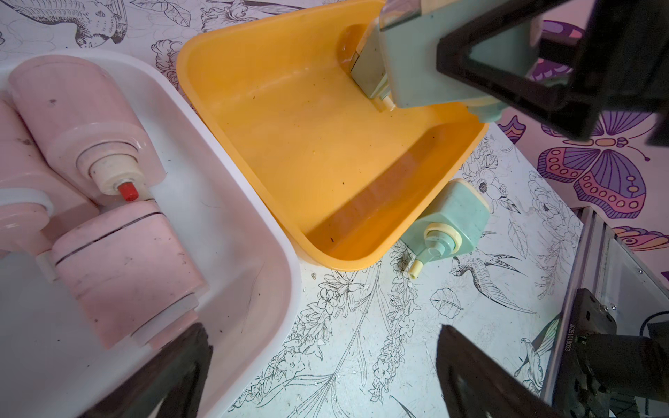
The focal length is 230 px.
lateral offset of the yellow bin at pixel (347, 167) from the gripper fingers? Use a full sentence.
Laterally, the yellow bin lies away from the gripper tips by 3.0 cm right.
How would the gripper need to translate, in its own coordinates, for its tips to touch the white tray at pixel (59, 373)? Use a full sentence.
Along the gripper's own axes, the white tray is offset from the fingertips by 17.9 cm left, 8.0 cm down and 3.1 cm forward.
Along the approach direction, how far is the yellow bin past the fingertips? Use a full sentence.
Only counting the approach direction, the yellow bin is forward of the fingertip plane by 22.5 cm.
